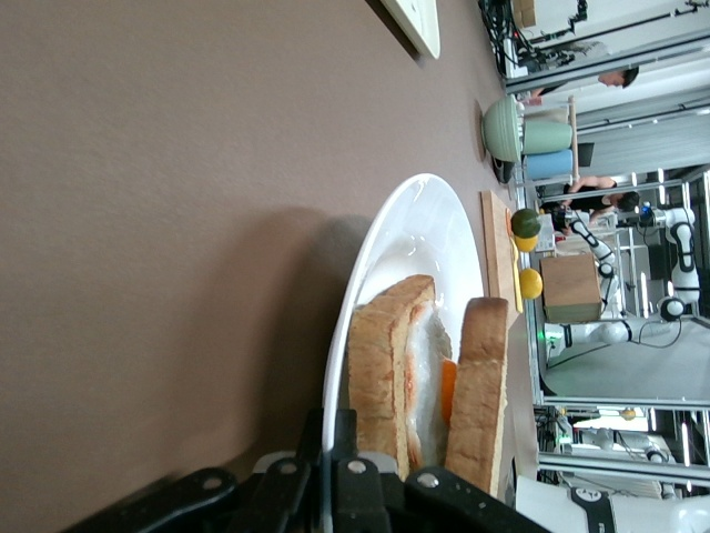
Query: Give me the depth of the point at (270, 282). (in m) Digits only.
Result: 0.165
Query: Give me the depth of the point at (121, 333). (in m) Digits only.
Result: 0.107
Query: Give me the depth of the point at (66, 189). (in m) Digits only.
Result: 0.097
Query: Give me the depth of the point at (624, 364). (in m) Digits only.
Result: 2.390
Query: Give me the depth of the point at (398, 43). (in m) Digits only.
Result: 0.353
